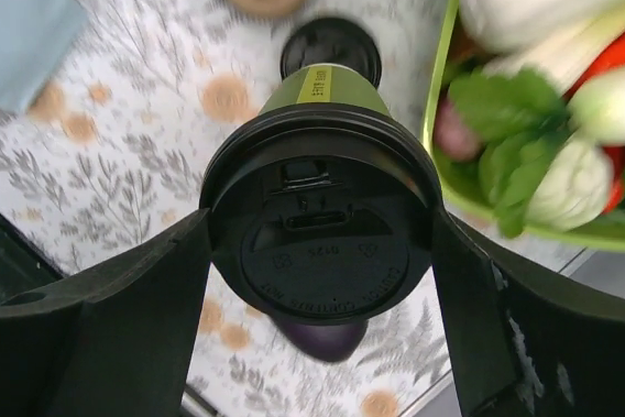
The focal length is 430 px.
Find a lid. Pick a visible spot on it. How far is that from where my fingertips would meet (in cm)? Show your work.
Where the fingertips would meet: at (323, 220), depth ~ 14.9 cm
Lid: at (330, 39), depth ~ 39.2 cm
Ahead = object depth - fingertip depth = 39.2 - 14.9 = 24.3 cm
Right of the fingertips ~ 0.5 cm
Down from the fingertips ~ -13.3 cm
Straight-line distance = sqrt(ahead**2 + right**2 + down**2) = sqrt(24.3**2 + 0.5**2 + (-13.3)**2) = 27.7 cm
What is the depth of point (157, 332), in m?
0.096
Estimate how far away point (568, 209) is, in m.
0.328
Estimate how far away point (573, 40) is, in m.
0.326
